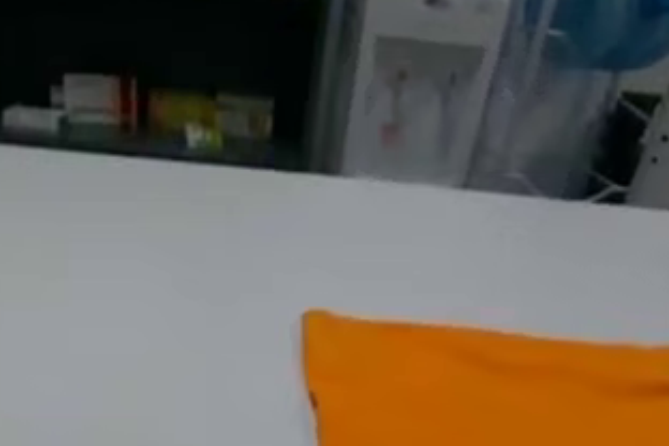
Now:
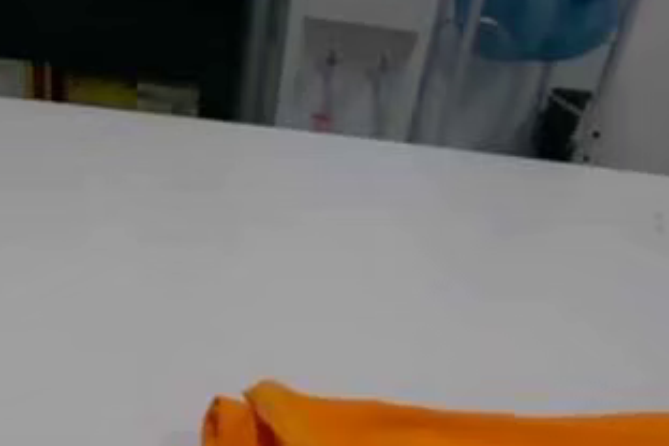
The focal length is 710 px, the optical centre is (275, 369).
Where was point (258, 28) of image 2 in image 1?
[331, 44]
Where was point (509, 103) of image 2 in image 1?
[576, 108]
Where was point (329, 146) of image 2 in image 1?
[400, 196]
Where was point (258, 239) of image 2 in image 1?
[343, 295]
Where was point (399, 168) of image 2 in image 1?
[462, 217]
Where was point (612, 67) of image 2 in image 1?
out of view
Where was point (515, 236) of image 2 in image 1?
[561, 286]
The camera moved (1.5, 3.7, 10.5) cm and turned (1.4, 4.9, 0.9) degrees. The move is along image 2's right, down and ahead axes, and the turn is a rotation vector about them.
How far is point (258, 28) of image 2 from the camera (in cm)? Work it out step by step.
Same point in image 1: (331, 44)
Lens distortion: small
Corrected for the turn = (331, 44) rotated by (-1.4, -4.9, -0.9) degrees = (265, 65)
Shift in y = 65 - 28 = 37 px
Pixels from centre = 65 - 369 = -304 px
Depth = (focal length × move down - pixels from centre × move ahead) / shift = (710 × 3.7 - (-304) × 10.5) / 37 = (2627 - (-3192)) / 37 = 5819 / 37 = 157.3 cm
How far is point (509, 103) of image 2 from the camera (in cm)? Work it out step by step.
Same point in image 1: (576, 108)
Lens distortion: small
Corrected for the turn = (576, 108) rotated by (-1.4, -4.9, -0.9) degrees = (501, 131)
Shift in y = 131 - 103 = 28 px
Pixels from centre = 131 - 369 = -238 px
Depth = (focal length × move down - pixels from centre × move ahead) / shift = (710 × 3.7 - (-238) × 10.5) / 28 = (2627 - (-2499)) / 28 = 5126 / 28 = 183.1 cm
